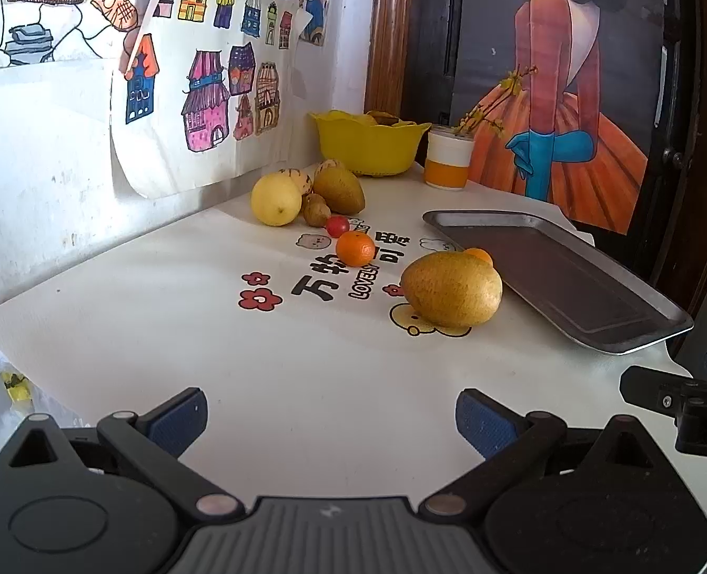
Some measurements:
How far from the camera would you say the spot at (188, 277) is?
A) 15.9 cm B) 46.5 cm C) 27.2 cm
C) 27.2 cm
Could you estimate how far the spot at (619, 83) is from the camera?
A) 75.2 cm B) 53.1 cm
A) 75.2 cm
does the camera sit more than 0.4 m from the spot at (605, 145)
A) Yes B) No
A) Yes
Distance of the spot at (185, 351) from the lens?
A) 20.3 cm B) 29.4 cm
A) 20.3 cm
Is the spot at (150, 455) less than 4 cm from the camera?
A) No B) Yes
A) No
